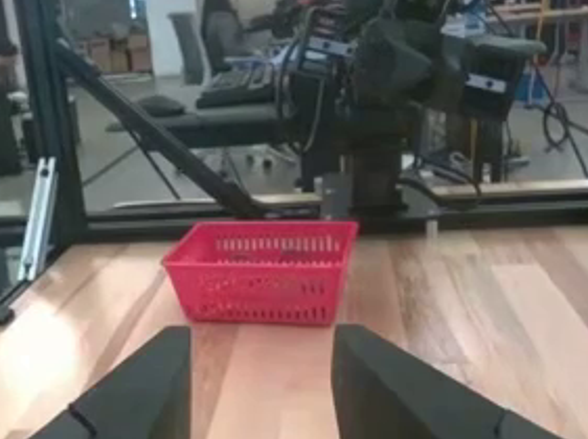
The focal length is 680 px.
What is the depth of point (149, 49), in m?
4.496
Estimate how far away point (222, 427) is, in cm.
43.2
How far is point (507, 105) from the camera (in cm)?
57.1
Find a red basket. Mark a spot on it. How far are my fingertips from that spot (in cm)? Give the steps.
Where the fingertips would meet: at (266, 350), depth ≈ 10.9 cm
Red basket: at (254, 270), depth ≈ 53.9 cm
Forward = object depth − fingertip depth = 53.9 − 10.9 = 43.0 cm
Right of the fingertips ≈ 3.2 cm
Down from the fingertips ≈ 1.0 cm
Total distance = √(forward² + right² + down²) = √(43.0² + 3.2² + 1.0²) = 43.1 cm
